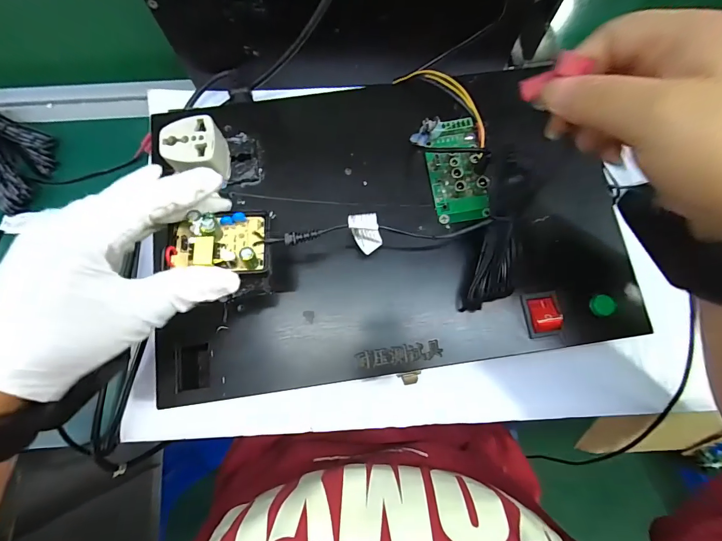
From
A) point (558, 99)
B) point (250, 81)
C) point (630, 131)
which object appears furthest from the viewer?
point (250, 81)

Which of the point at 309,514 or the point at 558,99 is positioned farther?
the point at 309,514

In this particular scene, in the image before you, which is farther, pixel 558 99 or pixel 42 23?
pixel 42 23

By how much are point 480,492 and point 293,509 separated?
0.122 meters

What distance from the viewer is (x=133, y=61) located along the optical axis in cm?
64.5

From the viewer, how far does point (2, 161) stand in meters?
0.325

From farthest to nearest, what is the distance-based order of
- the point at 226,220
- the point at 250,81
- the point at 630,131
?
the point at 250,81
the point at 226,220
the point at 630,131

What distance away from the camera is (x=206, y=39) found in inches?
11.98

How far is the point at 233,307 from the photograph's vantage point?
0.260m

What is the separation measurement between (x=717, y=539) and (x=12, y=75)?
0.879m

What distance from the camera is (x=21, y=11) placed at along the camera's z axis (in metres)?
0.502

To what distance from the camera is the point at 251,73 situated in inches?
12.76

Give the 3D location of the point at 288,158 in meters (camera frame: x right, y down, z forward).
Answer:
(-0.060, -0.093, 0.304)

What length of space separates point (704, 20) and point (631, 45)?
24 mm

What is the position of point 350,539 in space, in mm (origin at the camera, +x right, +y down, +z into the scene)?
(-6, 160, 217)

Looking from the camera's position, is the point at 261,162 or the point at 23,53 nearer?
the point at 261,162

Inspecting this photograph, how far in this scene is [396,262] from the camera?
0.271 meters

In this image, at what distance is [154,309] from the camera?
7.48 inches

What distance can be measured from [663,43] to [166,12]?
321 mm

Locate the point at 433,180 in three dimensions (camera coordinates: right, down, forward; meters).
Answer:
(0.055, -0.069, 0.280)

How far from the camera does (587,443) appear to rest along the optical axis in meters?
0.340

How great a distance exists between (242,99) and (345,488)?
317 mm

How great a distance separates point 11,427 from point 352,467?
0.649 feet
